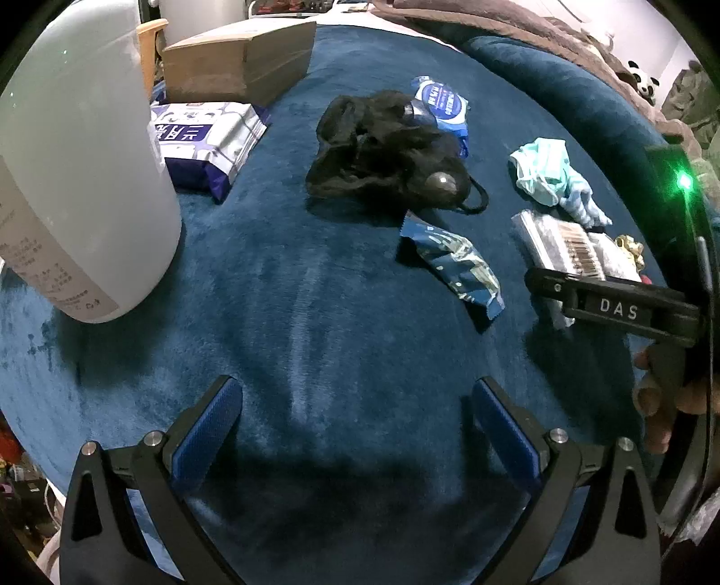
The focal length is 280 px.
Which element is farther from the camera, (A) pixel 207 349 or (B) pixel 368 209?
(B) pixel 368 209

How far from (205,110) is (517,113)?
0.439 m

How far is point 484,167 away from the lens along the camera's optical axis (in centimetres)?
21.5

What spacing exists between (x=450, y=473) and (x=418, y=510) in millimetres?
23

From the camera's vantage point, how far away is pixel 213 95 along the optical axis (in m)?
0.150

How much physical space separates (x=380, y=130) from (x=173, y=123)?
15.1 cm

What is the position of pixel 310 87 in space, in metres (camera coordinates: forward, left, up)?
(0.224, 0.051, 0.222)

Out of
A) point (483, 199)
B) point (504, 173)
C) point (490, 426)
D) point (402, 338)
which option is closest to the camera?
point (490, 426)

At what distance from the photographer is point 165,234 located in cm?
11.2

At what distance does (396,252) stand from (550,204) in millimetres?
171

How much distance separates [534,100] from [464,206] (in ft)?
1.739

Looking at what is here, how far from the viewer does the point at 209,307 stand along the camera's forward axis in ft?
0.390

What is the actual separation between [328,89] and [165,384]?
29.3 centimetres

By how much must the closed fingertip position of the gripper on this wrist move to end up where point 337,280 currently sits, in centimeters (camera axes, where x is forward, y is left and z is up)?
(0.9, 1.1, 4.5)

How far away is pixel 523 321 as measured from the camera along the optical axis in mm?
150

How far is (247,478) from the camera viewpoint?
91 mm

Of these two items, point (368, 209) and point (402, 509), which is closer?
point (402, 509)

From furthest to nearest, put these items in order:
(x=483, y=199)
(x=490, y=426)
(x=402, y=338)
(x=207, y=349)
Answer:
(x=483, y=199)
(x=402, y=338)
(x=207, y=349)
(x=490, y=426)

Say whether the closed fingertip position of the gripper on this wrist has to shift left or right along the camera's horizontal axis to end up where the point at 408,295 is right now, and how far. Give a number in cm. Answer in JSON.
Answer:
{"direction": "right", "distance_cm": 2.6}

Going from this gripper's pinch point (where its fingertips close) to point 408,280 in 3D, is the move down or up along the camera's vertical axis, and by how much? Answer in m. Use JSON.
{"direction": "up", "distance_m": 0.045}

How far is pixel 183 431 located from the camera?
2.55 inches

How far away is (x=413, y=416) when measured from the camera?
4.54 inches

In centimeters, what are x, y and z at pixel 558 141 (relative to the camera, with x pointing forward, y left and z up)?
(19.1, -20.2, 16.0)

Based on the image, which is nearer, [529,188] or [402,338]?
[402,338]

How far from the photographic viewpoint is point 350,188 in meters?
0.140

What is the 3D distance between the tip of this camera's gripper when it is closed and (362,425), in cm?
2.8

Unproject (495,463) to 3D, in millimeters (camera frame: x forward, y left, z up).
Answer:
(110, -69, -83)
